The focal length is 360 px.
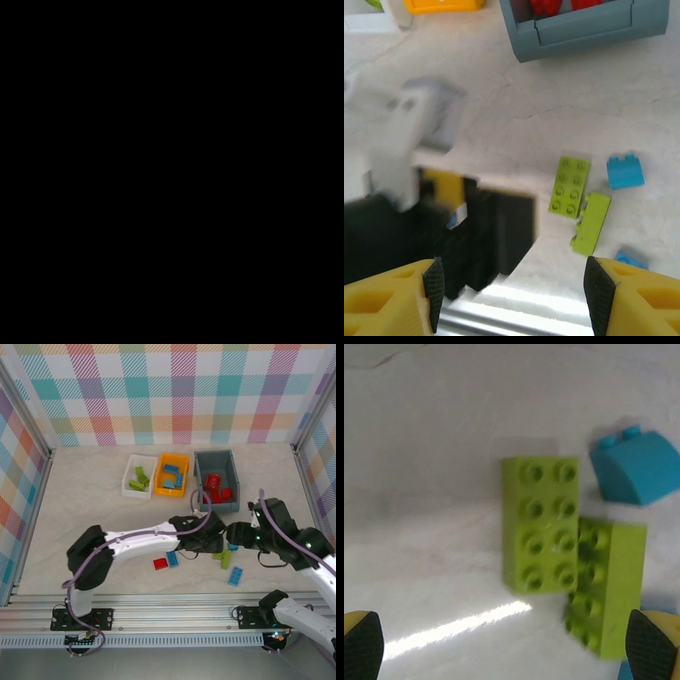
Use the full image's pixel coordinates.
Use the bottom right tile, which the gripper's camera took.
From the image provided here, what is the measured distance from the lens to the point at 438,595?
17.1 centimetres

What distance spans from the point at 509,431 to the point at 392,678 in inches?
5.07

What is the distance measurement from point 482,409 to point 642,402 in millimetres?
92

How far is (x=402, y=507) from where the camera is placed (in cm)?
16.1

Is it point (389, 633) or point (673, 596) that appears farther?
point (673, 596)

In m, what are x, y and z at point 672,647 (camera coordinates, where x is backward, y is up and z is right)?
(-0.072, -0.026, 0.031)

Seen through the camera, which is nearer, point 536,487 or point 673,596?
point 536,487

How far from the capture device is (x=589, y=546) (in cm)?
17.7

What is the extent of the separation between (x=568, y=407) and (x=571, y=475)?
0.135ft

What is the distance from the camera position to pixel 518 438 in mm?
176

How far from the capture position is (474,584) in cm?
17.6

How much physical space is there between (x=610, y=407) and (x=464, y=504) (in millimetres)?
94

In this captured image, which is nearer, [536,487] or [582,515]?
[536,487]

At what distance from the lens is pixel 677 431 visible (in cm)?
20.7

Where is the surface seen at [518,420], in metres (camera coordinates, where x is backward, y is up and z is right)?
(-0.174, 0.045, 0.003)

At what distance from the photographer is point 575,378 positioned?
182 millimetres

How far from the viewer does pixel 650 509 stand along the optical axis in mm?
207

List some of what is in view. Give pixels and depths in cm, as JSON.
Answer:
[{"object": "blue sloped lego", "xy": [641, 466], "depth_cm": 17.0}]
